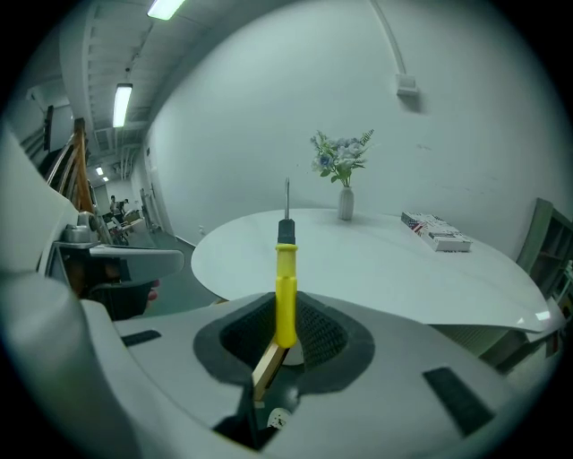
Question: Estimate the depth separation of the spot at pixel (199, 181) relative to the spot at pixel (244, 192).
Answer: That's about 9.5 inches.

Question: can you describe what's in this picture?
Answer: a fisheye view of a gripper with a yellow and black screwdriver in front of a rounded white table, which has a vase of flowers and a patterned box on it.

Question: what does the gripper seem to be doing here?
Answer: holding a screwdriver upright

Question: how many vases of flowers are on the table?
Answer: one

